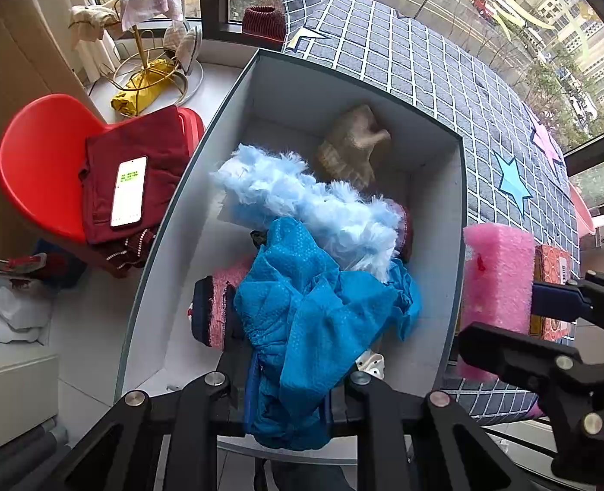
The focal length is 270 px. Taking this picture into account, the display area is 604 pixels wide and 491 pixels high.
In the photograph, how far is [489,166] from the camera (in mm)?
348

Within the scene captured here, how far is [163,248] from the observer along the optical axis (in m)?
0.141

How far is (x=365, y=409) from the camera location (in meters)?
0.065

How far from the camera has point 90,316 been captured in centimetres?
63.1

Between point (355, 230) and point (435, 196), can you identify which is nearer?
point (355, 230)

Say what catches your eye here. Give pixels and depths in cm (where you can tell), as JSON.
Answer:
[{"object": "white smartphone", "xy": [128, 191], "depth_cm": 43.8}, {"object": "crumpled bright-blue cloth", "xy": [310, 312], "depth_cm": 8.8}, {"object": "open grey cardboard box", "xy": [459, 209], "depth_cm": 19.2}, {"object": "pink-and-navy knitted sock", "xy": [217, 304], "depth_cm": 17.4}, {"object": "red plastic chair", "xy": [38, 170]}]

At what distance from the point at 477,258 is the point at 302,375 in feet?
0.276

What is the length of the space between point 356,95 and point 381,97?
0.85 inches

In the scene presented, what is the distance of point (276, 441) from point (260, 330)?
5.3 cm

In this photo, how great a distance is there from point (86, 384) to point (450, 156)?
3.571ft

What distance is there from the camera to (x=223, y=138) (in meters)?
0.190

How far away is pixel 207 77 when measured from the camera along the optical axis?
2.893 feet

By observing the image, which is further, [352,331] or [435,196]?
[435,196]

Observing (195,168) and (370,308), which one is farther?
(195,168)

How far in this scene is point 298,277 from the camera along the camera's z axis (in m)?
0.100

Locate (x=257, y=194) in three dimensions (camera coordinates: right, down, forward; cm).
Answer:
(-2.6, -3.0, 15.3)

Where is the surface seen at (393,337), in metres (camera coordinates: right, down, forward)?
(0.087, 0.084, 0.226)

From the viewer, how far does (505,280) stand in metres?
0.085
